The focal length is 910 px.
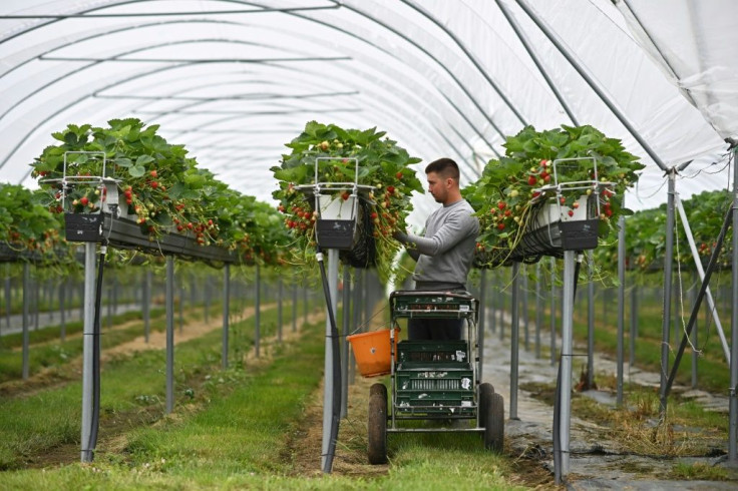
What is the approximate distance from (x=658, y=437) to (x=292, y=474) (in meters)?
3.11

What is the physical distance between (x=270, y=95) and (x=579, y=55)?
11.1m

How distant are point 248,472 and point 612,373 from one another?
10.7 m

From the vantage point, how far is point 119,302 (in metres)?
43.9

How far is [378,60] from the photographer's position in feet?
49.6

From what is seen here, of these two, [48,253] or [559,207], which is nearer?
[559,207]

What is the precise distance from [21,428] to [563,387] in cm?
480

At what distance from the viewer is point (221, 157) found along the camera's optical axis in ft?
87.2

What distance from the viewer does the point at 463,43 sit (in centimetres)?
1118

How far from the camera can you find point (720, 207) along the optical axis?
11.1m

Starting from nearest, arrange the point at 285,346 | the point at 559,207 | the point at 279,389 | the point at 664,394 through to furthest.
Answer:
the point at 559,207 < the point at 664,394 < the point at 279,389 < the point at 285,346

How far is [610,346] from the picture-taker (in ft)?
69.8

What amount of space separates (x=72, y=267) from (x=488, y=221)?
397 inches

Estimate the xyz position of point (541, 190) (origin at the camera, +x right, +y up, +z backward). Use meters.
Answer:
(1.18, 0.37, -6.23)

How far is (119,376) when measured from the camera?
1347 cm

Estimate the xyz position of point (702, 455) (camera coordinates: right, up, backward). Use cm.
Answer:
(263, -165, -718)

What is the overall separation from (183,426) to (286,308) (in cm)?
3109

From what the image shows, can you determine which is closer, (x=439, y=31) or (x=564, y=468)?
(x=564, y=468)

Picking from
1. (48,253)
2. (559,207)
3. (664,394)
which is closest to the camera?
(559,207)

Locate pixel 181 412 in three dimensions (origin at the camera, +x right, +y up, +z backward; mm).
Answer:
(-1949, -1740, -9500)

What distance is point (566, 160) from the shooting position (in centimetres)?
616

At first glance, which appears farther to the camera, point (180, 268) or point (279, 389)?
point (180, 268)

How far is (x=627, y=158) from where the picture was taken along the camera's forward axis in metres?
6.46
